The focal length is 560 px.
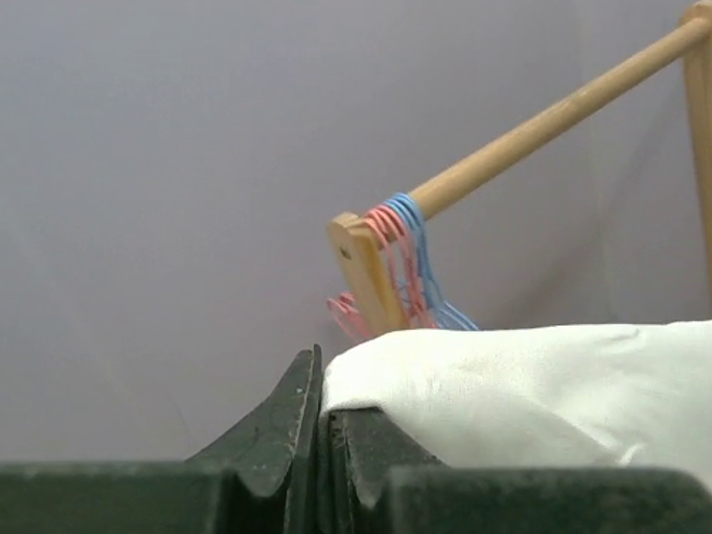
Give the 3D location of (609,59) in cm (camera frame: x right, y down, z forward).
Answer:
(37.2, -30.4, 84.7)

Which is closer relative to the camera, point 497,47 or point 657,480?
point 657,480

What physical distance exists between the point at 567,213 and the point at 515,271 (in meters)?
0.153

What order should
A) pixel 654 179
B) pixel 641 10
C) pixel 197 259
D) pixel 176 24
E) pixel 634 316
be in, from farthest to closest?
pixel 634 316 → pixel 654 179 → pixel 641 10 → pixel 197 259 → pixel 176 24

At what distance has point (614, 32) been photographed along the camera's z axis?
2.703 feet

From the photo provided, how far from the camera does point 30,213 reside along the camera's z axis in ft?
1.663

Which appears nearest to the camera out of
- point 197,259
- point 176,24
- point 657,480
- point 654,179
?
point 657,480

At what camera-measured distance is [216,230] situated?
61.5cm

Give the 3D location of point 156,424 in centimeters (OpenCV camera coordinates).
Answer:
(-22.4, 17.6, 60.8)

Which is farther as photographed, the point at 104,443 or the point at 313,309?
the point at 313,309

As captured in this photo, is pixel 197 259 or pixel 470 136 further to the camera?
pixel 470 136

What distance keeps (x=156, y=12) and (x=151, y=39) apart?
0.026 meters

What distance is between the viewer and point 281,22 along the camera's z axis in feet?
2.030

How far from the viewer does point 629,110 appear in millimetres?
899

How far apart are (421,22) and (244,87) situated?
0.262 meters

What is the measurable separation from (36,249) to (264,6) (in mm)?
343

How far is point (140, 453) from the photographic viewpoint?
23.75 inches

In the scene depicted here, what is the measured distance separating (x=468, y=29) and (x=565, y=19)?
0.206 meters

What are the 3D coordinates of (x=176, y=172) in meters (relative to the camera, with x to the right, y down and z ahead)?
(-0.187, -0.098, 0.580)

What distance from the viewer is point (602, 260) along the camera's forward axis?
3.524 feet

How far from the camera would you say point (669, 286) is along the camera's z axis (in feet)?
3.228

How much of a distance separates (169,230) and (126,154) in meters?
0.087

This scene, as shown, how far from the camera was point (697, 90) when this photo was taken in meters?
0.704
